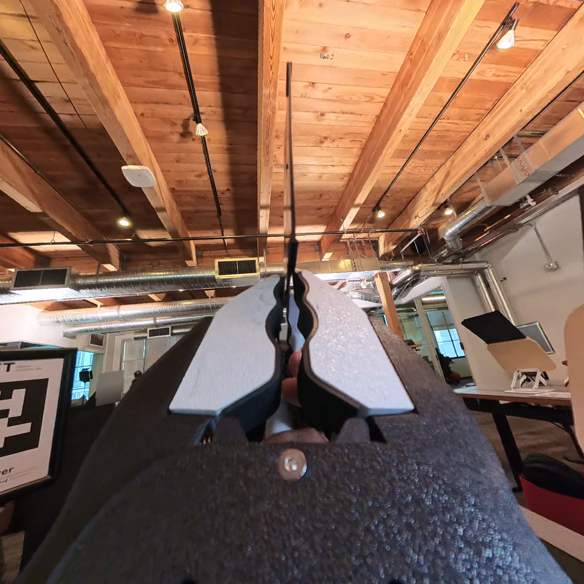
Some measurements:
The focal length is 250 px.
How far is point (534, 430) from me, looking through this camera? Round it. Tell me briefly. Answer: Estimated at 10 feet.
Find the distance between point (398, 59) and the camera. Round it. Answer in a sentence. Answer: Its depth is about 7 feet.
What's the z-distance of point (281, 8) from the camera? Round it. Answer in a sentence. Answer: Its depth is about 5 feet.
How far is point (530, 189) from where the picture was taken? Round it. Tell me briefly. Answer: About 9 feet.
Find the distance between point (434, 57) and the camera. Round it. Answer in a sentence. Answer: It's 6 feet away.
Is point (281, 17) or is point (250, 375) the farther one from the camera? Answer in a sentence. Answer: Point (281, 17) is further away.
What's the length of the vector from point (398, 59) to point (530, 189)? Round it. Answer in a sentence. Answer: My estimate is 7 feet.
